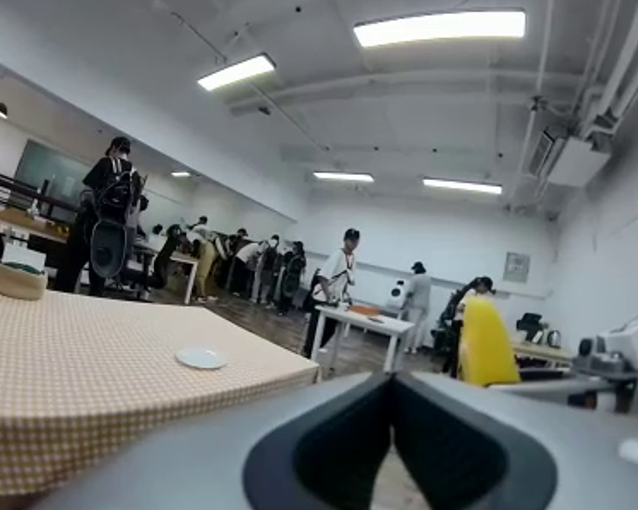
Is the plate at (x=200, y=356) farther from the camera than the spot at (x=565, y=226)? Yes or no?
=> no
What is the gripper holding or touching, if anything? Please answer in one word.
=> Nothing
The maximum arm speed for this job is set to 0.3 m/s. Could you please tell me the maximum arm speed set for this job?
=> The maximum arm speed is set to 0.3 m/s.
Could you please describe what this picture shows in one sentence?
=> A wide-angle view of a bright, white-walled room where several people stand at tables, with a checkered tablecloth in the foreground and a gripper at the bottom edge.
